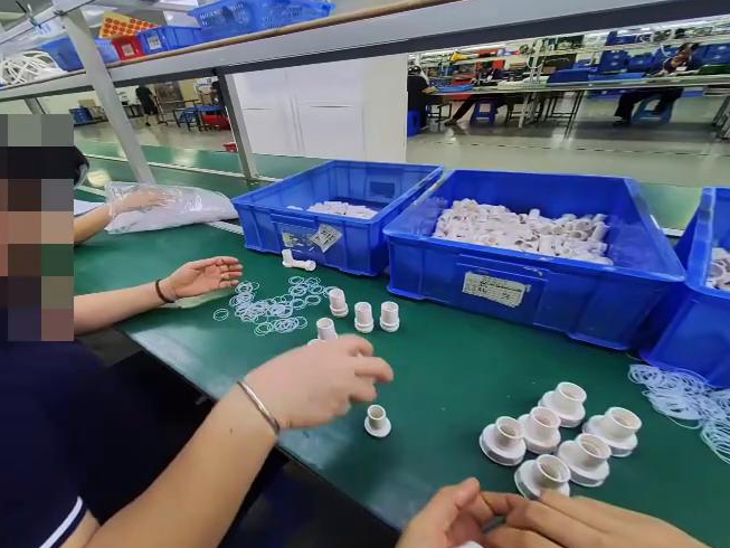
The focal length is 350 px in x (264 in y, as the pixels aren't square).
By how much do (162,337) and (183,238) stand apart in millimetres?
479

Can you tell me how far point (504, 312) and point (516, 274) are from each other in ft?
0.359

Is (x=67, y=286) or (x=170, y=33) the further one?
(x=170, y=33)

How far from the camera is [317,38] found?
47.8 centimetres

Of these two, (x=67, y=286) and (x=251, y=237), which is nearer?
(x=67, y=286)

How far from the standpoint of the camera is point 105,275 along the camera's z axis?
2.440 ft

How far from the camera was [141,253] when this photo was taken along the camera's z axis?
2.801 ft

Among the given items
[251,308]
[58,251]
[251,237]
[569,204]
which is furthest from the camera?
[569,204]

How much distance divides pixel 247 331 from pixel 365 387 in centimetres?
33.3

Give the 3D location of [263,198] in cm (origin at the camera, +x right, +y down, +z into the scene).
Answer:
(-24.6, -24.2, 79.9)

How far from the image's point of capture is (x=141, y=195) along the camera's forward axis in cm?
87.4

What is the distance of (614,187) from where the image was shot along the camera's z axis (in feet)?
2.580

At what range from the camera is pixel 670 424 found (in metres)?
0.497

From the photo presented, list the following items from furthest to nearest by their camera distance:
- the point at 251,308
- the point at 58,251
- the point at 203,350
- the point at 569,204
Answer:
the point at 569,204
the point at 251,308
the point at 203,350
the point at 58,251

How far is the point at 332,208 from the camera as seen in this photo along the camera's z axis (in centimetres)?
99.4

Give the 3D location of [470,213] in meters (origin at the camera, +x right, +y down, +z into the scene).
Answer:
(0.243, -0.191, 0.850)

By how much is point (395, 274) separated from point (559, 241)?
0.407 m

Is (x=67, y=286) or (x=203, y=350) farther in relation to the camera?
(x=203, y=350)

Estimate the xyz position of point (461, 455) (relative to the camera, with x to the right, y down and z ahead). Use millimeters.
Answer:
(97, 252, 459)

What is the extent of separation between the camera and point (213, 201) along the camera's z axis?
967 millimetres

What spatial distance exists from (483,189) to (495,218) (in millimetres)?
147

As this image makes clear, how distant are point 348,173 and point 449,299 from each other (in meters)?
0.648

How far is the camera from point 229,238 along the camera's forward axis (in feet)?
3.073
